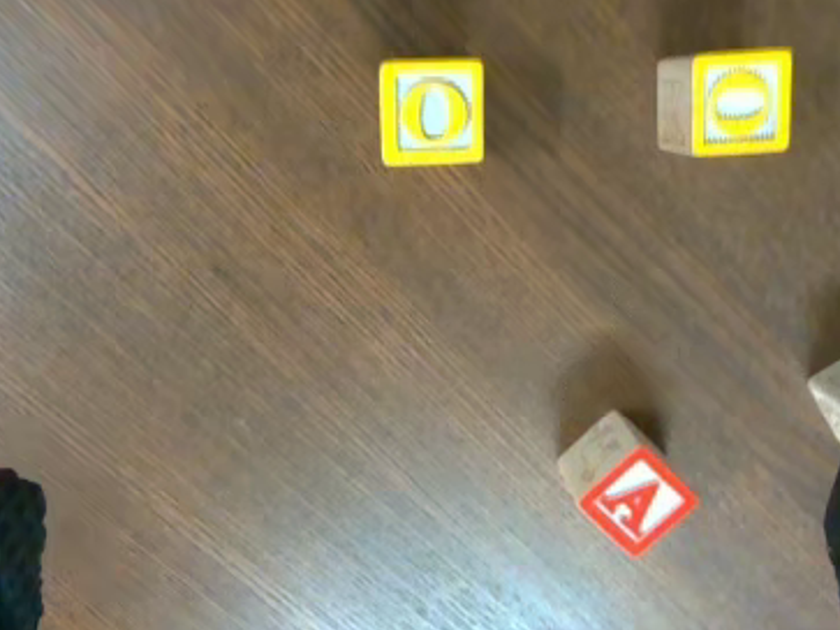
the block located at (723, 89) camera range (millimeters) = 224
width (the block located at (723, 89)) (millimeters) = 39
